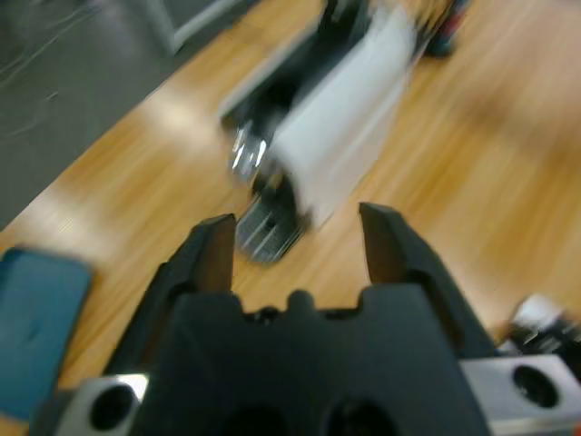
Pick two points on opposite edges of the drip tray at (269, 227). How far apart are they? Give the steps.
Real span ~ 8.3 cm
Edge pixels: (246, 211), (288, 248)
Apparent span = sqrt((288 - 246)**2 + (248 - 211)**2) = 56 px
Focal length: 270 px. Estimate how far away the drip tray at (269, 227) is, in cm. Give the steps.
Depth = focal length * real span / apparent span = 270 * 8.3 / 56 = 40.0 cm
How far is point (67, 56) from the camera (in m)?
1.69
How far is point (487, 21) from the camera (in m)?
0.54
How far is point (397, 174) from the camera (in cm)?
42.8
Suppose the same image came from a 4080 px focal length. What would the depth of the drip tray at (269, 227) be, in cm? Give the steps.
Depth = focal length * real span / apparent span = 4080 * 8.3 / 56 = 604.7 cm
